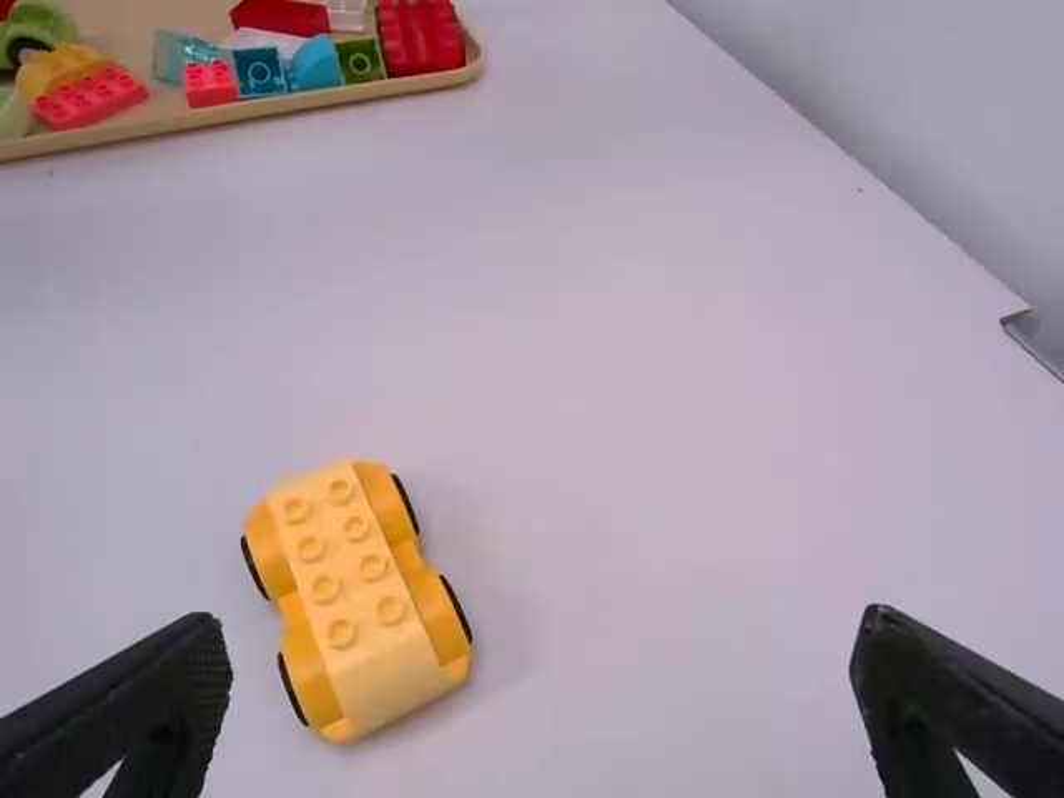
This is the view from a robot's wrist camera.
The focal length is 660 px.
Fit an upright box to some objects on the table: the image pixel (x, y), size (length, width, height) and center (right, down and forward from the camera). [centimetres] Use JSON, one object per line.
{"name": "yellow toy car", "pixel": [373, 635], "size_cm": [8.5, 5.8, 4.3], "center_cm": [-6.1, 7.0, 22.7]}

